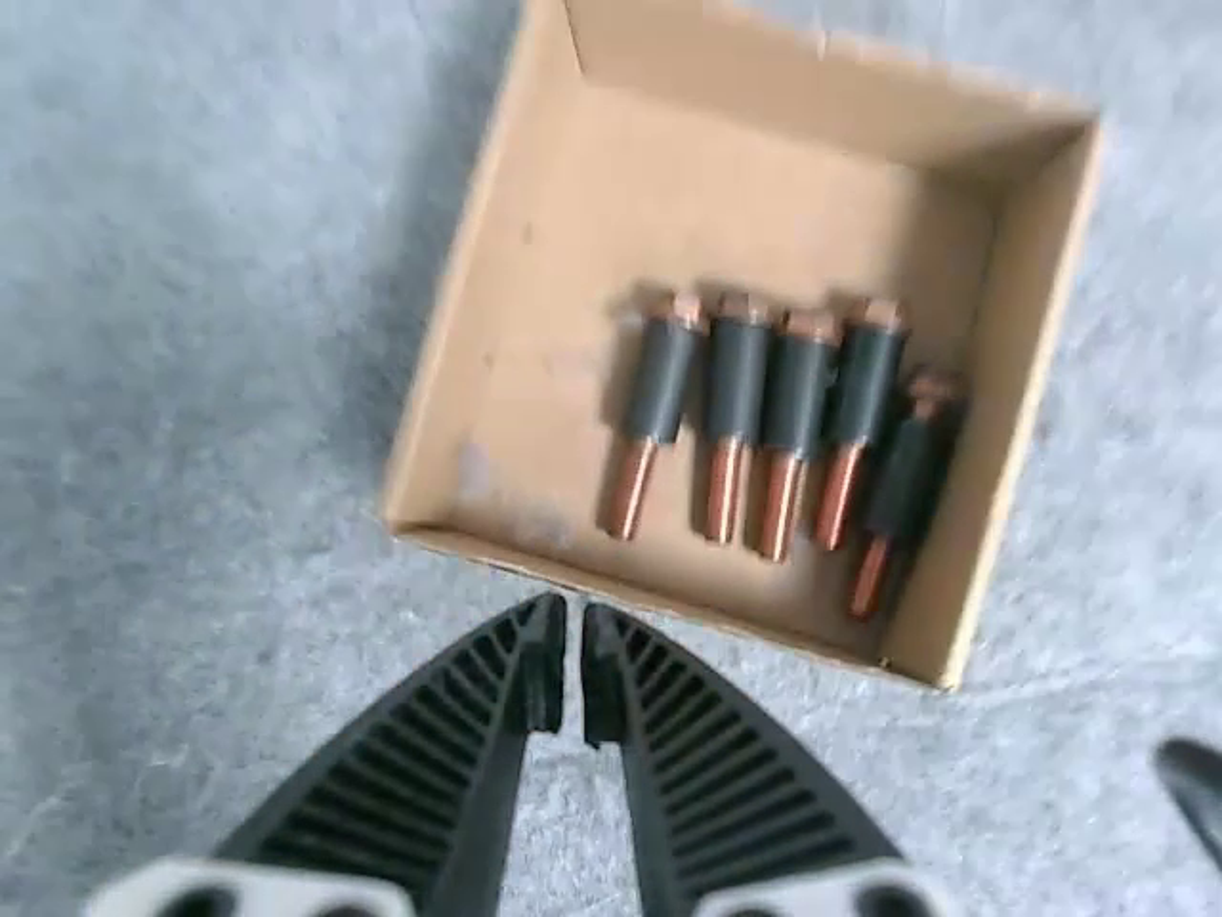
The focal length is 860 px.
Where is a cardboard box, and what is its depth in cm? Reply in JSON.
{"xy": [547, 346], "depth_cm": 26.7}
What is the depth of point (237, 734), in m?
0.262
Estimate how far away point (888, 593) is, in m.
0.256
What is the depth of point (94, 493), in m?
0.269
